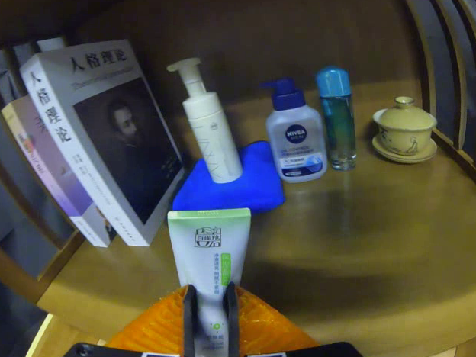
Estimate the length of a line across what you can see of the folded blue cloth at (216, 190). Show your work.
Physical span ≈ 13.2 cm
Edge pixels: (172, 205), (275, 172)
Apparent span = √((275 - 172)² + (205 - 172)²) = 108 px
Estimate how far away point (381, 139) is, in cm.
26.1
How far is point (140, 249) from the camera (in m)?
0.274
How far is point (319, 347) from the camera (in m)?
0.060
